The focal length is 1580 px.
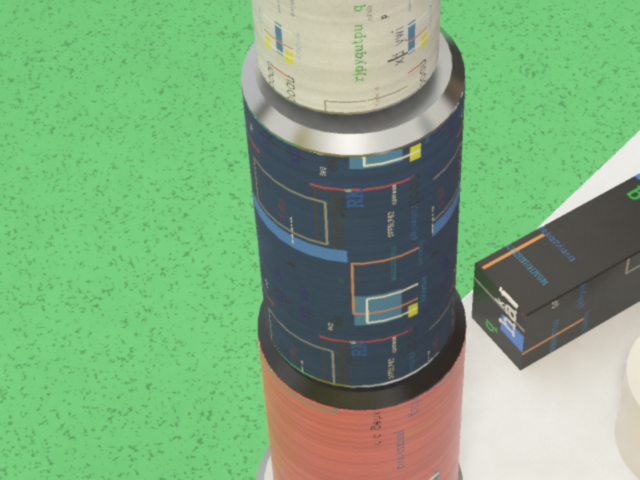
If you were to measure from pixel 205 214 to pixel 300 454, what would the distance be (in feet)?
3.884

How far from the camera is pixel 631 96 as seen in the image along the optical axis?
6.037ft

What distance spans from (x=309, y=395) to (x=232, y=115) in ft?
4.339

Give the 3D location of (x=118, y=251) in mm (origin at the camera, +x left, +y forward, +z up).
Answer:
(218, 1715, -12)

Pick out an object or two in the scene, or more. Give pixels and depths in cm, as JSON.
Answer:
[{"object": "can", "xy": [358, 225], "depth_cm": 46.8}]

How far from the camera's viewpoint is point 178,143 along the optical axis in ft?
5.961

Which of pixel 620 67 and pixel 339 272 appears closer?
pixel 339 272

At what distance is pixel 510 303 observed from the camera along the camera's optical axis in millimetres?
691

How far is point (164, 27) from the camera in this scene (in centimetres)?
194.5

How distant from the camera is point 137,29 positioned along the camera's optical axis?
1945 mm

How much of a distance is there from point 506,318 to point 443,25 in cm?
126.5

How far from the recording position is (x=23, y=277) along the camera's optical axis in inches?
66.80

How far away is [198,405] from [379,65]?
1.178 m

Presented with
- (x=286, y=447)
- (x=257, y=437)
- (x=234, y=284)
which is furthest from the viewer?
(x=234, y=284)

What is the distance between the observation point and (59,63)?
75.21 inches

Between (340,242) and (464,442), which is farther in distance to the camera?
(464,442)

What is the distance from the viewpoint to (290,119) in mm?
449

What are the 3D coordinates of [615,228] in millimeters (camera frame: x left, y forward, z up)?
(-133, 713, 5)
